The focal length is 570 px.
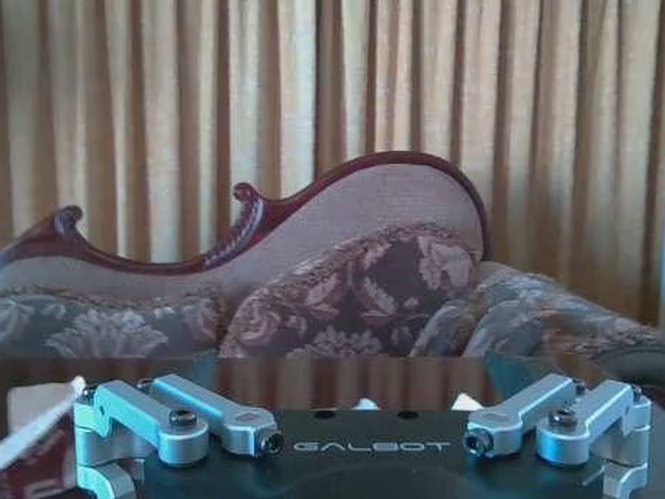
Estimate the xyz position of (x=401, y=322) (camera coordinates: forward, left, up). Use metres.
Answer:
(1.587, -0.191, -0.202)

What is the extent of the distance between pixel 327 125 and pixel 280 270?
32.32 inches

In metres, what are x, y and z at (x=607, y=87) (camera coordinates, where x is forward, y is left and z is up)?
(2.426, -1.185, 0.698)

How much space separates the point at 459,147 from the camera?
7.982 feet

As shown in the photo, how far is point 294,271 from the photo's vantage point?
5.440ft

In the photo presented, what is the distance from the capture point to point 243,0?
2234mm

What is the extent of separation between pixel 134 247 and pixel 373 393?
197.3 cm

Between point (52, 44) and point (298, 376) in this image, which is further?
point (52, 44)

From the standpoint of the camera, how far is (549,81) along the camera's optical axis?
241.2 centimetres

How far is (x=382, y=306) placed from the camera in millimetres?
1594

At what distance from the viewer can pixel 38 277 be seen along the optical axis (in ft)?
5.62

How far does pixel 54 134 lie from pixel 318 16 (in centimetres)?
117.6

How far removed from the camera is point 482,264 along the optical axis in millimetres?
1756

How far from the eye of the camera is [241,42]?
2257 mm

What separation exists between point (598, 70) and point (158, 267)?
198.2 centimetres

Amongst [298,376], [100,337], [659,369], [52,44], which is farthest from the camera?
[52,44]

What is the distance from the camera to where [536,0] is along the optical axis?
2346 millimetres

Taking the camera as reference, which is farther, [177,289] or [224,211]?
[224,211]

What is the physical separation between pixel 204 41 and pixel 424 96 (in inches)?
36.87

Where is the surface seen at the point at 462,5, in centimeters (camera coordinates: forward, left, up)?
(233.9, -54.4, 102.3)

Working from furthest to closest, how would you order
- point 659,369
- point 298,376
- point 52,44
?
point 52,44 → point 659,369 → point 298,376

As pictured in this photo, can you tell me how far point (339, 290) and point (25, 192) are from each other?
1498mm

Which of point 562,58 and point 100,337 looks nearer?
point 100,337
